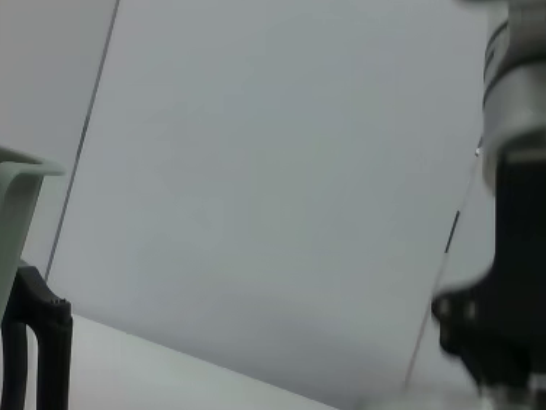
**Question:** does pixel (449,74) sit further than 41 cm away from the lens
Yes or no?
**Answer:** yes

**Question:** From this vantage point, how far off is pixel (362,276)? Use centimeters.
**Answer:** 88 cm

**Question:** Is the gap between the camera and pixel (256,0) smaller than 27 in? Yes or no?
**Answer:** no

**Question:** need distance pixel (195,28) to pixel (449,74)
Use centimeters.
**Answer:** 26 cm

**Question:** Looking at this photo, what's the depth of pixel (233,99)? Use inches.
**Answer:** 35 in

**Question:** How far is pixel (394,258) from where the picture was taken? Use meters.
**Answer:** 0.87 m

